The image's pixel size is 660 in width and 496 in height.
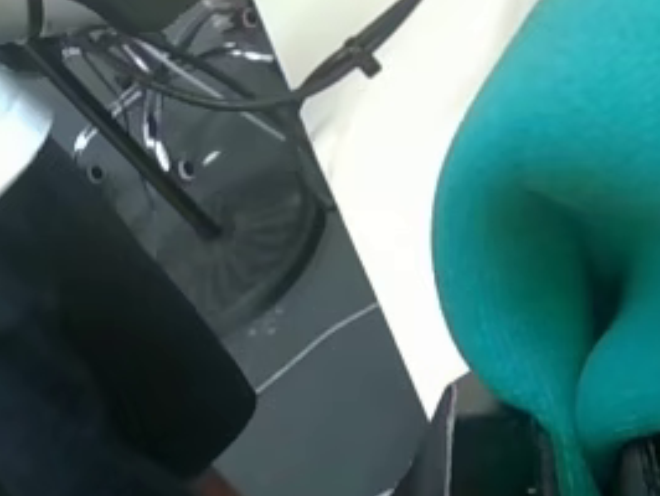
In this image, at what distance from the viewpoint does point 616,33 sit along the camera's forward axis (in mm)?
60

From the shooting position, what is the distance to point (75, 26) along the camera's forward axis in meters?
0.373

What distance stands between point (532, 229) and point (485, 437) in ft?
0.051

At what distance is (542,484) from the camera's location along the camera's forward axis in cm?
6.7

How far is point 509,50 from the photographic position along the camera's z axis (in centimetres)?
7.3

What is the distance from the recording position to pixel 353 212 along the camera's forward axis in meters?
0.402

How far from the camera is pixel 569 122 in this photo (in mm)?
62

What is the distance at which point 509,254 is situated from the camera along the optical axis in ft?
0.233

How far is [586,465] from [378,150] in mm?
347

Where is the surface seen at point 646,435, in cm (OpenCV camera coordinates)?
(2.3, 1.4, 6.9)

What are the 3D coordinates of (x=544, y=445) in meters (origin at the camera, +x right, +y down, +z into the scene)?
(0.016, 0.014, 0.070)

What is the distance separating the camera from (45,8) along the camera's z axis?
36.3 centimetres

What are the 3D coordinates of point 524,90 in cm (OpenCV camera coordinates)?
(1.3, -1.1, 6.7)

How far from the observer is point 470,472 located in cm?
6.7

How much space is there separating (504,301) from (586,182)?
13 mm
